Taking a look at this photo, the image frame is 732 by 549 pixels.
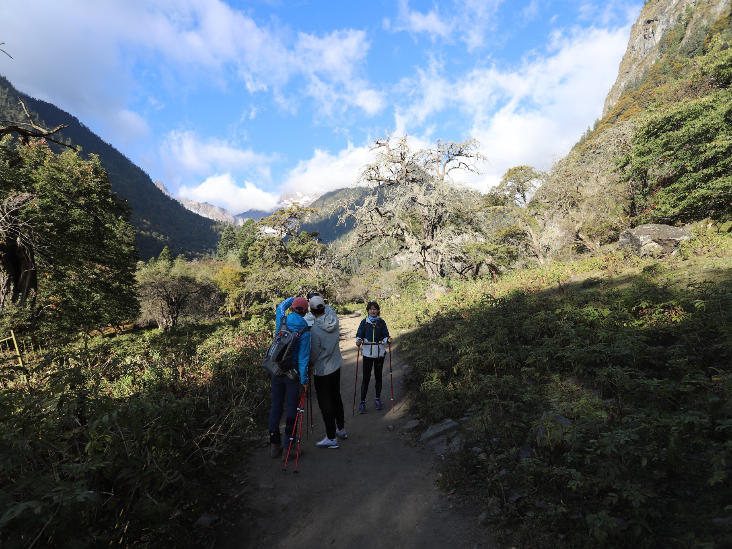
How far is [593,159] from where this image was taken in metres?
22.9

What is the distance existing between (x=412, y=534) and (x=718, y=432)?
278 centimetres

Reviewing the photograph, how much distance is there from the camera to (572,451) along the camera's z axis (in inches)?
121

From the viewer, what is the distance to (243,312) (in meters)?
32.8

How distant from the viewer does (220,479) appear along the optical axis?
410 cm

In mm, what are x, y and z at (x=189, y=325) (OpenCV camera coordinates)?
(-11205, 3226, 21240)

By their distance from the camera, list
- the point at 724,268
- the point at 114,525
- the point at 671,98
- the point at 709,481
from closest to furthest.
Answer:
the point at 709,481
the point at 114,525
the point at 724,268
the point at 671,98

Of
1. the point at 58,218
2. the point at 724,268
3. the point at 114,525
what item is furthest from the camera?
the point at 58,218

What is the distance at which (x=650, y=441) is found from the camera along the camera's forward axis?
294 centimetres

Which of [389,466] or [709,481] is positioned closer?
[709,481]

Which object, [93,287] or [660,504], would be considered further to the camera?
[93,287]

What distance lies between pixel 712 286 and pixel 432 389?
5224 mm

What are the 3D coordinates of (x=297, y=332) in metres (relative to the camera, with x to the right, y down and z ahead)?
(-0.90, 0.76, 4.41)

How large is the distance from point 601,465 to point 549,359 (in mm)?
2839

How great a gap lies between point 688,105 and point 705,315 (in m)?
13.2

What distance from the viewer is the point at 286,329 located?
438 cm

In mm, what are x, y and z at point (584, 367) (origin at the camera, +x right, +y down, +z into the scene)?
(3168, 1347, 4808)

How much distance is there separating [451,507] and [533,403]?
1.88 m

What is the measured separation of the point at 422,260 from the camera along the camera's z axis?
17357mm

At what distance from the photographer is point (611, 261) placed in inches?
443

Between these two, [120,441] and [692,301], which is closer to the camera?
[120,441]

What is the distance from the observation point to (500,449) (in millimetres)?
3627

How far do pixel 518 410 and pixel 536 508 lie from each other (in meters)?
1.53
